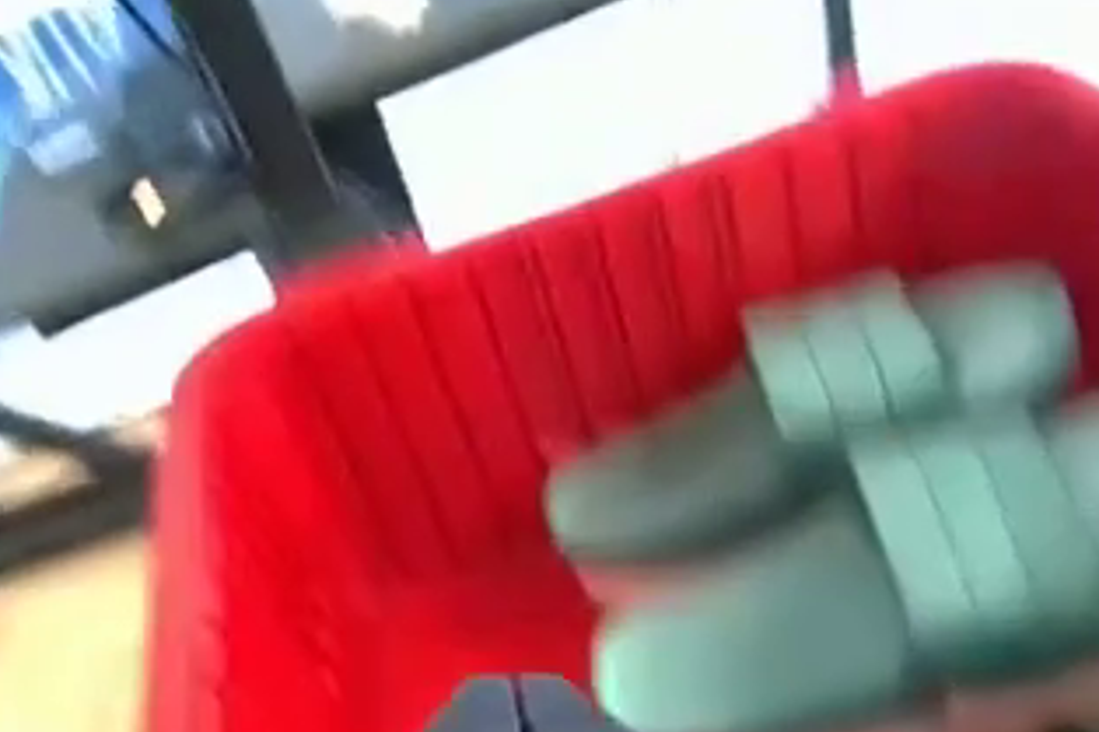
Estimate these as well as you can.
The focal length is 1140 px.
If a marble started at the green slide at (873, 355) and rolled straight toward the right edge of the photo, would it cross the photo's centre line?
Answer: no
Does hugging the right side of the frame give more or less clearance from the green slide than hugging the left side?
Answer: less
